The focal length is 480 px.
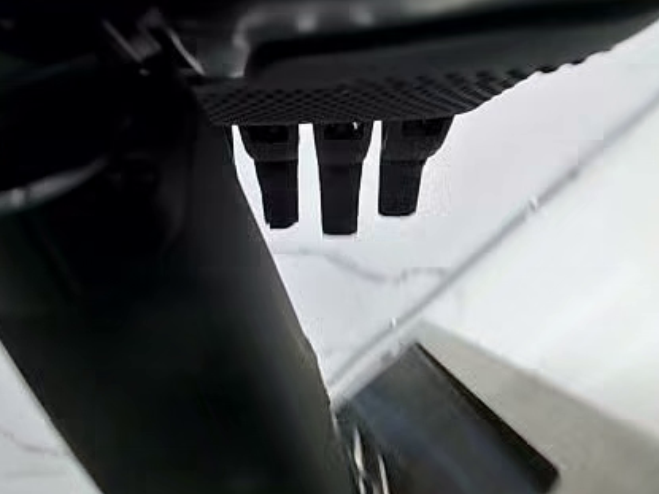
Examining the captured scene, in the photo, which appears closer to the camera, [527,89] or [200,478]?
[200,478]

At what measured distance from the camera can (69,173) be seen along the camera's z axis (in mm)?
48

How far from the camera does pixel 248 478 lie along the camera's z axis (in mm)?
70

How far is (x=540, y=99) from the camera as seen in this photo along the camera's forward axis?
579mm

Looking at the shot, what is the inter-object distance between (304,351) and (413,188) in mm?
91

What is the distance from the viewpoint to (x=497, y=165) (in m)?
0.577

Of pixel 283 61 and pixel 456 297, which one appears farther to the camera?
pixel 456 297

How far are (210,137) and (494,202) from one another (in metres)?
0.557

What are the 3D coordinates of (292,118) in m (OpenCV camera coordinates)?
(-0.006, -0.020, 0.076)

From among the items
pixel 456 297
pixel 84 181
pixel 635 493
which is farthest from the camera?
pixel 456 297

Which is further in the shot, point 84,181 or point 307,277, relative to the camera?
point 307,277

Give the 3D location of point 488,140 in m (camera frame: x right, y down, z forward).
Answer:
(0.188, -0.127, 0.580)

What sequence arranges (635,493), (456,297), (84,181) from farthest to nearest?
(456,297), (635,493), (84,181)

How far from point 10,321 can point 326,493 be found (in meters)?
0.058

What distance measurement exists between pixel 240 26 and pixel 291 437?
0.058m

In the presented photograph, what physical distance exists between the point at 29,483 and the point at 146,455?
0.704 meters

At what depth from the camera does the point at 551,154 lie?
574 mm

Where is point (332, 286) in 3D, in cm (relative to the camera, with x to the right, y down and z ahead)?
(0.2, 4.9, 58.4)

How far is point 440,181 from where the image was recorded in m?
0.581

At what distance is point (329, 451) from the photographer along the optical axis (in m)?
0.084

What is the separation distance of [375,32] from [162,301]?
1.53 inches

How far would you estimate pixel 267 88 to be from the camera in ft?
0.205

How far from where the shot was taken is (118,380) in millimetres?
56
